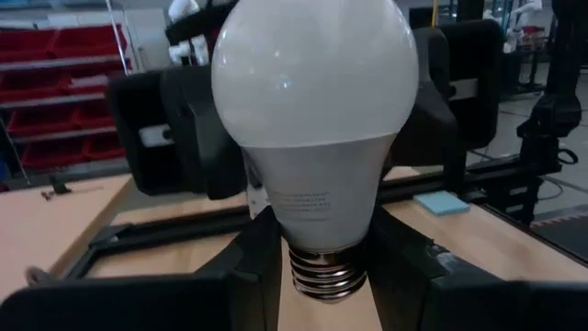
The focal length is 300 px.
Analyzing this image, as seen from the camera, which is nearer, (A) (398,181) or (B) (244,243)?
(B) (244,243)

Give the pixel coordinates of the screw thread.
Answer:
(296, 268)

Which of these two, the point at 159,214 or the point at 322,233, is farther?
the point at 159,214

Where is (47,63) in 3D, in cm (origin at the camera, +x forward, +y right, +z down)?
(273.9, -231.7, -97.0)

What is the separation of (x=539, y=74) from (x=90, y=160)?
6071 mm

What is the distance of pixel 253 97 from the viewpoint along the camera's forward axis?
2.69 inches

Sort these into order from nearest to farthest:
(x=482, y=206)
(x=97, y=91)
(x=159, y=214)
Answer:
1. (x=482, y=206)
2. (x=159, y=214)
3. (x=97, y=91)

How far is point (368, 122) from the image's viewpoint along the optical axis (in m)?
0.069

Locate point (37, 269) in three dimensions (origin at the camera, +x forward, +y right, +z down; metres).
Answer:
(0.428, -0.376, 0.148)

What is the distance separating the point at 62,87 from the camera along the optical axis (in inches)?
110.03

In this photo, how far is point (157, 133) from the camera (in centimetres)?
15.7

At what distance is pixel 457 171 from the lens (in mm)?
631

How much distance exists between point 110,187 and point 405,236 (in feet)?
3.168

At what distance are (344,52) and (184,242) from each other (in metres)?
0.560

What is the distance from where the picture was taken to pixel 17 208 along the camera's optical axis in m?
0.767

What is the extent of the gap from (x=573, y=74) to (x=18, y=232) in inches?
48.16

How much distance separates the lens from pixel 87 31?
2858mm

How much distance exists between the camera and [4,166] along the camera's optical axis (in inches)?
102.04
